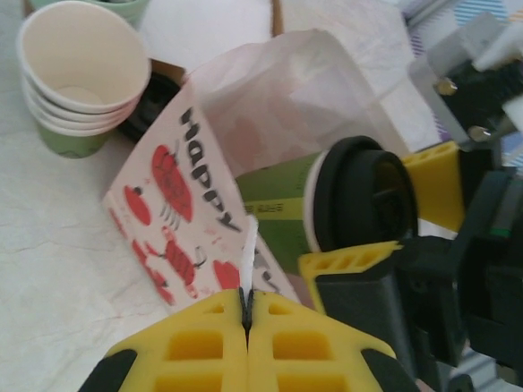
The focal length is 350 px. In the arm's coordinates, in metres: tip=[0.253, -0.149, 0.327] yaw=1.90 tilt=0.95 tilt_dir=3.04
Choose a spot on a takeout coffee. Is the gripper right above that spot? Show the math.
Takeout coffee: pixel (274, 202)
Spot straight below the gripper: (89, 315)
Offset right in the picture ≈ 0.059 m
Offset up in the picture ≈ 0.058 m
Picture right, in the arm's axes = (cos(yaw), sin(yaw)) = (cos(1.90), sin(1.90)) = (-0.323, 0.946)
Picture up, in the arm's axes = (-sin(yaw), cos(yaw)) = (-0.946, -0.323)
Move = offset right × picture right + offset up × picture up = 0.059 × (-0.323, 0.946) + 0.058 × (-0.946, -0.323) = (-0.074, 0.037) m
New position = tip + move = (0.253, -0.149) + (-0.074, 0.037) = (0.179, -0.112) m
Length of the move = √((-0.074)² + 0.037²) = 0.083 m
Lined up (within 0.02 m)? 0.083 ≥ 0.02, so no
